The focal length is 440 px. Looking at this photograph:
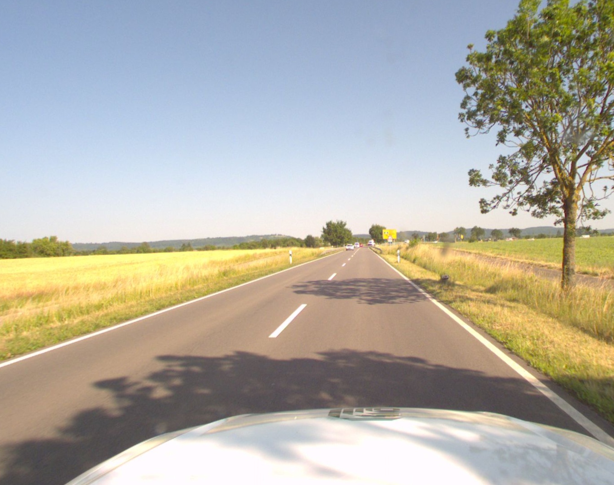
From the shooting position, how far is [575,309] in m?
8.69

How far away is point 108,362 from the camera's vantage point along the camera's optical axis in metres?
6.29

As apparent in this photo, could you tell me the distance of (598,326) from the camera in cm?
754

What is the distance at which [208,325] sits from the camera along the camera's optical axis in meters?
8.81

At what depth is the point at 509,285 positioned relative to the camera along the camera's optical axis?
13.8 m

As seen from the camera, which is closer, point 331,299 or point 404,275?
point 331,299

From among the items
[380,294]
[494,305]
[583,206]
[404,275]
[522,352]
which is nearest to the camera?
[522,352]

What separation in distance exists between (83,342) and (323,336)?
395 cm

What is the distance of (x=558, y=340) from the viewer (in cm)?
622

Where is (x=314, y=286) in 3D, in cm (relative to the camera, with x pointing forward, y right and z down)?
(1606, 35, 160)

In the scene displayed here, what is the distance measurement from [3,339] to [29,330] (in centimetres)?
231

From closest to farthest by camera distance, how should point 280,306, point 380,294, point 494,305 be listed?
point 494,305 < point 280,306 < point 380,294

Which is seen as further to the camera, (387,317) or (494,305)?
(494,305)

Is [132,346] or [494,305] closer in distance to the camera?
[132,346]

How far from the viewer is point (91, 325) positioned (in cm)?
916

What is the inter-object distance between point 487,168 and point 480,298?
141 inches

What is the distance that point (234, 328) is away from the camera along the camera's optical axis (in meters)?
8.40

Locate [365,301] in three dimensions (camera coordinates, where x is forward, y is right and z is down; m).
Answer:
(11.48, 1.59, 1.55)

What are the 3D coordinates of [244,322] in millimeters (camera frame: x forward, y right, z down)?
(9003, -1198, 1576)

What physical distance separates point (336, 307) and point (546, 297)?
5280mm

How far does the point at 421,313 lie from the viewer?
9.27m

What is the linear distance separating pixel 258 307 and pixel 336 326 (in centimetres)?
341

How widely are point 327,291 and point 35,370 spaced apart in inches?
372
